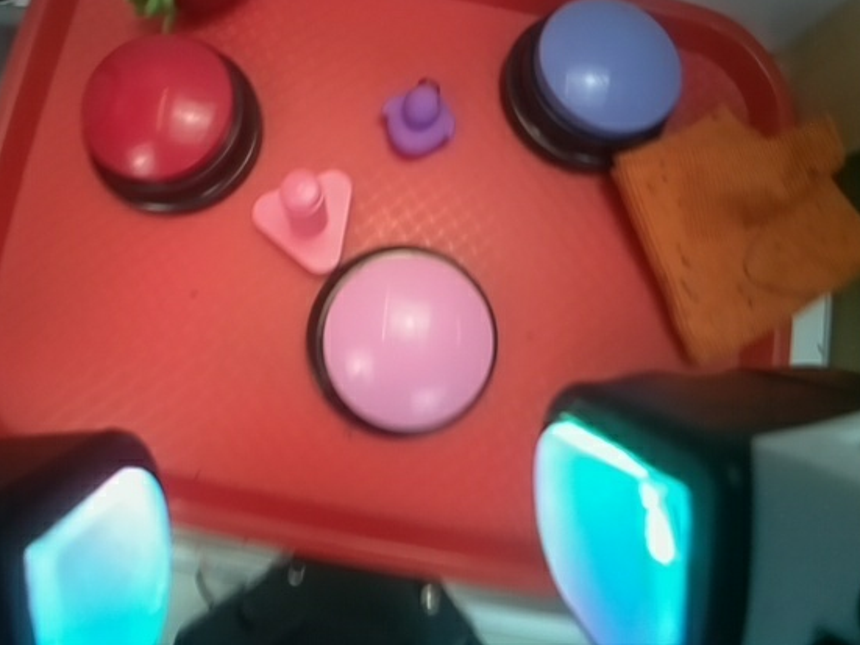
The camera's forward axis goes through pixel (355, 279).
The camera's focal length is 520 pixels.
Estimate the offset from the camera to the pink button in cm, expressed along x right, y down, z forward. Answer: (2.0, 2.5, 21.1)
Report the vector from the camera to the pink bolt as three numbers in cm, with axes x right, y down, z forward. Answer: (-2.0, -2.6, 20.4)
